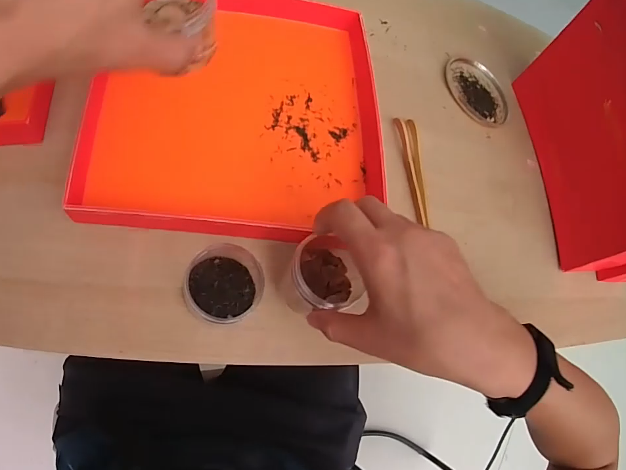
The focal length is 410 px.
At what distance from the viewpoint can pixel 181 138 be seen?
1.238 feet

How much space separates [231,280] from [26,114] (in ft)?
0.830

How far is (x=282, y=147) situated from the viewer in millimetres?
408

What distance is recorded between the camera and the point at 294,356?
1.204 ft

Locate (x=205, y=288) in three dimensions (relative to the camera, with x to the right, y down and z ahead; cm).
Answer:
(-9.3, 4.6, 34.1)

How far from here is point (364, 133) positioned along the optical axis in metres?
0.438

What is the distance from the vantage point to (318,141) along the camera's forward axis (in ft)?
1.392

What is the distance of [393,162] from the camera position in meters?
0.461

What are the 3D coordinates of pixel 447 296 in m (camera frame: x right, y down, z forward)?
(0.086, 0.036, 0.243)

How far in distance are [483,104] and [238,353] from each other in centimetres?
47.6

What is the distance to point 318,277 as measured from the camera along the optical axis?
1.154 ft

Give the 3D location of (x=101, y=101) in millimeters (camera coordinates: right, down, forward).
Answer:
(-207, -142, 358)

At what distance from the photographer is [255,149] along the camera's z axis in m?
0.398

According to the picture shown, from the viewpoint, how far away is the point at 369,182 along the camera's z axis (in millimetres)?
425
